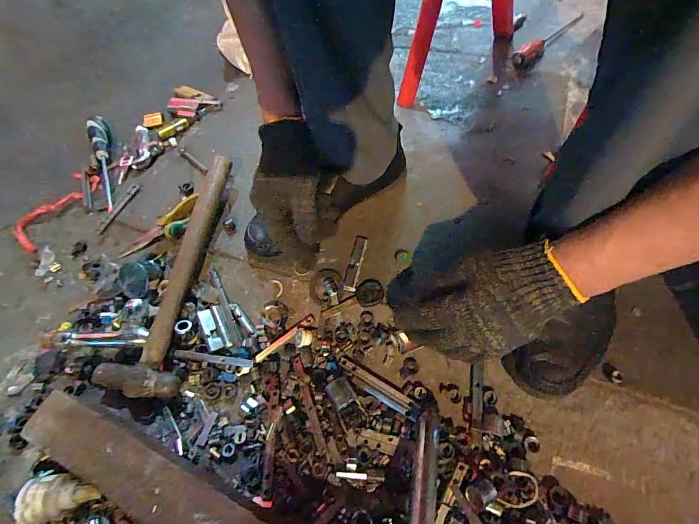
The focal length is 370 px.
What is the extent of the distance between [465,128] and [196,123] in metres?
0.472

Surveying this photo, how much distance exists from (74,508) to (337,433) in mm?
260

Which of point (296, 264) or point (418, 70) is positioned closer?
point (296, 264)

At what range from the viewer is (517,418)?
14.92 inches

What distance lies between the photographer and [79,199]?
582 millimetres

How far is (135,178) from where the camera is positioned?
598 millimetres

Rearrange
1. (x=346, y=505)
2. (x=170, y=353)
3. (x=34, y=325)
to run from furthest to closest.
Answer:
(x=34, y=325)
(x=170, y=353)
(x=346, y=505)

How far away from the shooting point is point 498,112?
0.630 metres

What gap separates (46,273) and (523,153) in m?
0.723

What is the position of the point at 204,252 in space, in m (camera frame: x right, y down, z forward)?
(-0.196, -0.013, 0.499)

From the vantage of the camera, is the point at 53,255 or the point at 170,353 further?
the point at 53,255

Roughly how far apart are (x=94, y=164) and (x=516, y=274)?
0.672 m

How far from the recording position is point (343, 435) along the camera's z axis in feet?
1.275

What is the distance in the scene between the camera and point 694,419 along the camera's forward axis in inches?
13.75

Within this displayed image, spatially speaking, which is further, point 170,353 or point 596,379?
point 170,353

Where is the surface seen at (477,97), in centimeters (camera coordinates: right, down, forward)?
(22.7, -29.1, 65.2)

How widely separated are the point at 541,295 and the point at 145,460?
15.36 inches

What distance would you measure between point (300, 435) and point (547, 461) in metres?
0.251

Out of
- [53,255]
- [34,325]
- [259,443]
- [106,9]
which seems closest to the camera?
[259,443]

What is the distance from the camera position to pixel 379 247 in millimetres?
474

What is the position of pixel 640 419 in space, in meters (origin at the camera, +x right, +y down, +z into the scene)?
(0.287, 0.156, 0.357)

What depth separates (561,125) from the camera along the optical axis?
604 mm

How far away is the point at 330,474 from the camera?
37.0 cm
